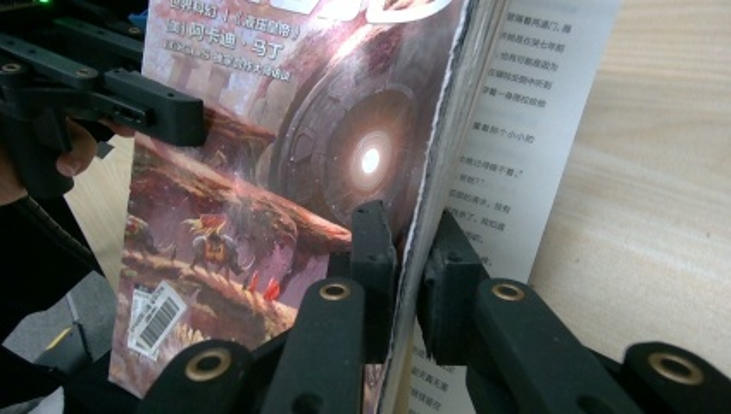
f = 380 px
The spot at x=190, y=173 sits 0.165 m from the camera.
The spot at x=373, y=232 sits 0.088 m from the camera.
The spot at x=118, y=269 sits 0.292 m from the camera.
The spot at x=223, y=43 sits 0.154 m from the camera.
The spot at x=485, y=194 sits 0.129 m from the camera.
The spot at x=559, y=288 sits 0.158 m from the camera.
